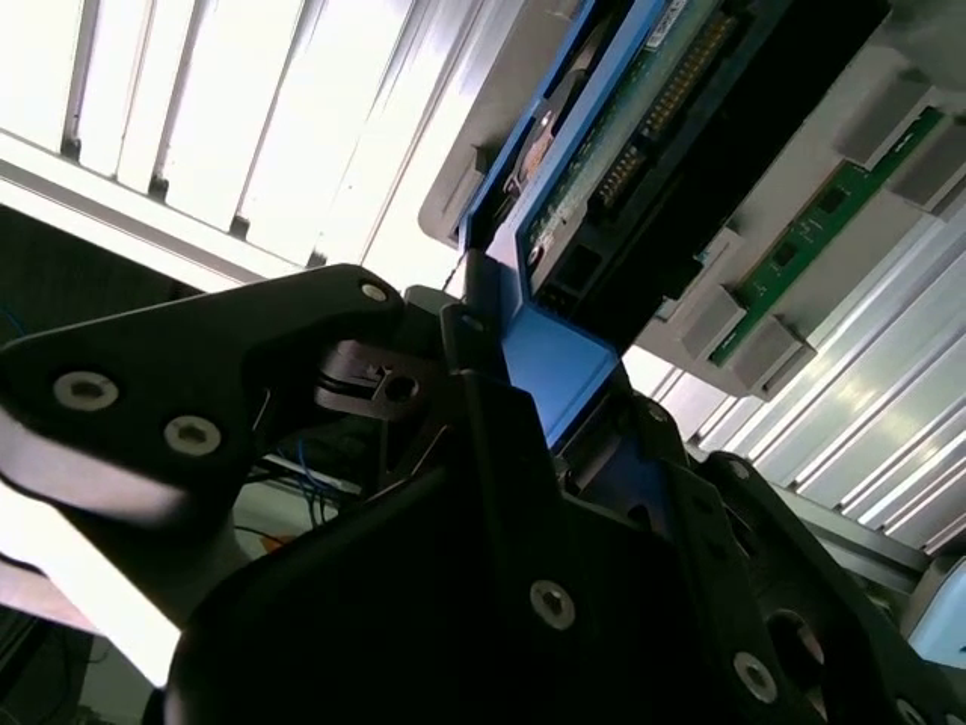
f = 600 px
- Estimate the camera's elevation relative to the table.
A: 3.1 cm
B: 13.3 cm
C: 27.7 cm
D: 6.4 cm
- C
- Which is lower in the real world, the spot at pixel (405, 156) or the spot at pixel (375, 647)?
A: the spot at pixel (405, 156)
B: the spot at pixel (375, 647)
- A
